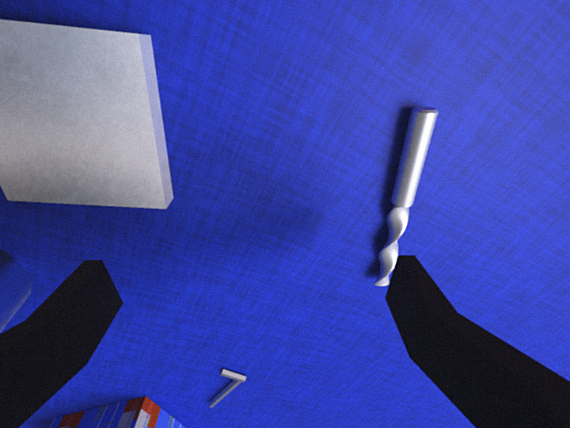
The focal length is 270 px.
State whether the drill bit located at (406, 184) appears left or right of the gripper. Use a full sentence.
In this image, the drill bit located at (406, 184) sits on the gripper's right.
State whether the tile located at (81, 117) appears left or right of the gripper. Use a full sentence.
In this image, the tile located at (81, 117) sits on the gripper's left.
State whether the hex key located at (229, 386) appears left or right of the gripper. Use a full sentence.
In this image, the hex key located at (229, 386) sits on the gripper's left.
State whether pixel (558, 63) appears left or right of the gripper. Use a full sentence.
In this image, pixel (558, 63) sits on the gripper's right.
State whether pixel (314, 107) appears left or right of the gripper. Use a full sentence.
In this image, pixel (314, 107) sits on the gripper's right.
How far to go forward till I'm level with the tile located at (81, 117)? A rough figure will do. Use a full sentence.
The forward offset of the tile located at (81, 117) from the gripper's fingertips along the tool axis is 3 cm.
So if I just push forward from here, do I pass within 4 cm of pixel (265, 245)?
yes
